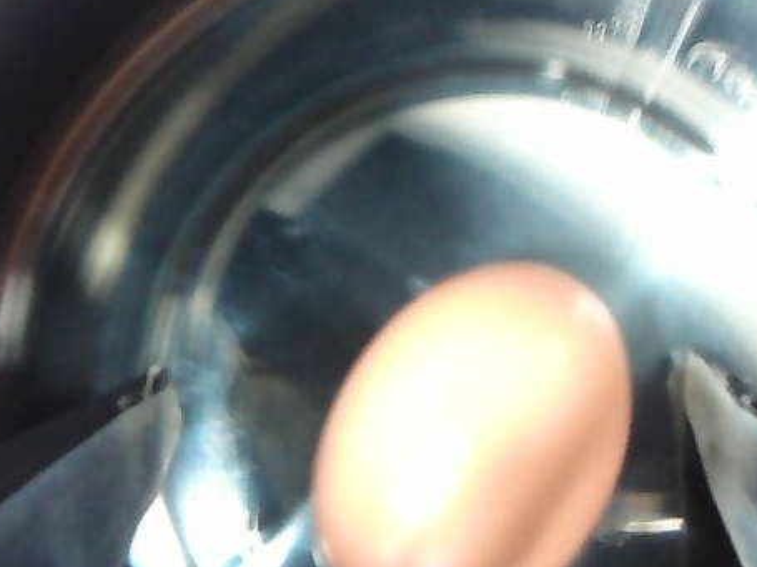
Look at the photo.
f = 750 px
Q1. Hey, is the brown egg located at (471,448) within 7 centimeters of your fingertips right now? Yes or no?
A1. Yes.

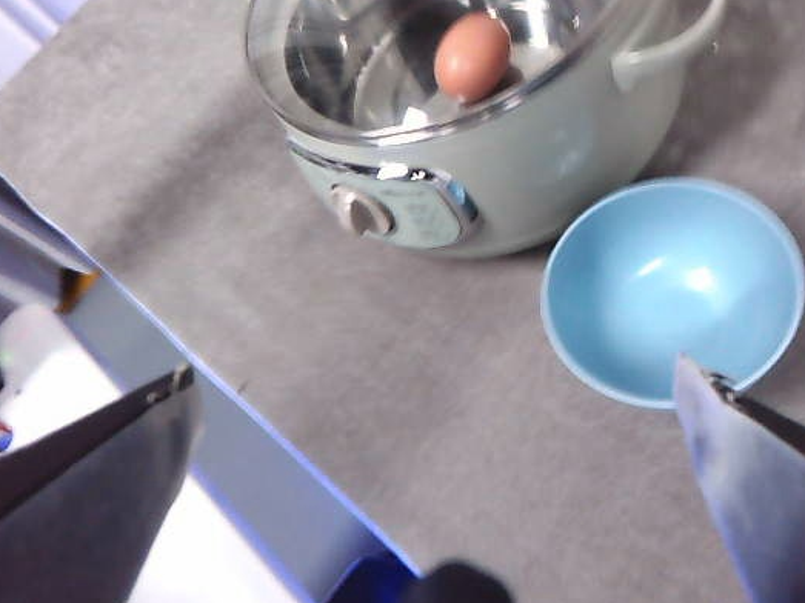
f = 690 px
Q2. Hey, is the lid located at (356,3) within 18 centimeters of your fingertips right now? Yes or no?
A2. No.

